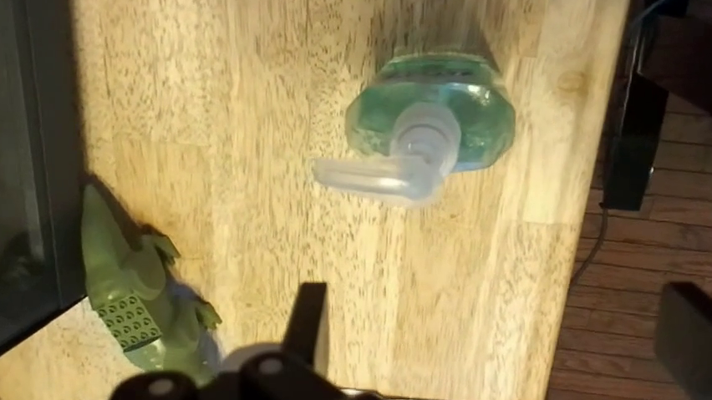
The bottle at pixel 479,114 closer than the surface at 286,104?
yes
